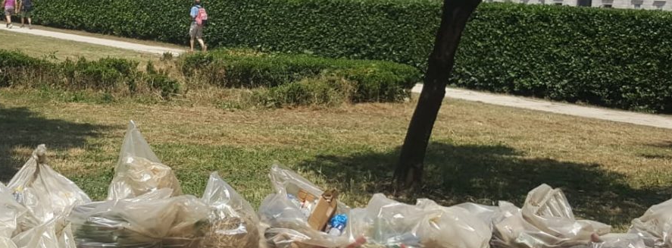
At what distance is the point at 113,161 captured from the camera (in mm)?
8780

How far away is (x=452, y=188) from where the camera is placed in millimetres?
9105

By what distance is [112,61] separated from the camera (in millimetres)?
14711

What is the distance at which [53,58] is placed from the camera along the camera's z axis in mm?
15707

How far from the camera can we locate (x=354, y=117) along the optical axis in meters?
14.2

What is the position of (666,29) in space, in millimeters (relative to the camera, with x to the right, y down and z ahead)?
(5721, -1655, 18624)

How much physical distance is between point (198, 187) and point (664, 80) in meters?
12.8

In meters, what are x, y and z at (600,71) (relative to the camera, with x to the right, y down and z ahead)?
(4.81, -0.96, 19.46)

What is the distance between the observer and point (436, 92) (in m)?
8.36

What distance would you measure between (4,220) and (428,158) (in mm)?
6223

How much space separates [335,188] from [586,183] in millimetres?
2771

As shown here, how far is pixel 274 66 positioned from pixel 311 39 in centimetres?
1117

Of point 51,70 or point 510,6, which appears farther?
point 510,6

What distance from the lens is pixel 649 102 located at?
18.8 m

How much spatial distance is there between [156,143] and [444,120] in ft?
18.6

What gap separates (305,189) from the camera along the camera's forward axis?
6201 millimetres

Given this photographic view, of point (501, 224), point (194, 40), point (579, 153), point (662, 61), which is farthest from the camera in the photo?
point (194, 40)

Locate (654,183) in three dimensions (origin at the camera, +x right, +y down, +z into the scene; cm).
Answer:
(305, 57, 1033)

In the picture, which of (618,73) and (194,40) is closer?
(618,73)

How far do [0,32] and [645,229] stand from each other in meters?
27.9

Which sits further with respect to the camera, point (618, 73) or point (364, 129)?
point (618, 73)

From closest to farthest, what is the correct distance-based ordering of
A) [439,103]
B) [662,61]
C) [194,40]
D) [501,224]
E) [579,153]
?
1. [501,224]
2. [439,103]
3. [579,153]
4. [662,61]
5. [194,40]

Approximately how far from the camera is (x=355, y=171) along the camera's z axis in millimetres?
9606
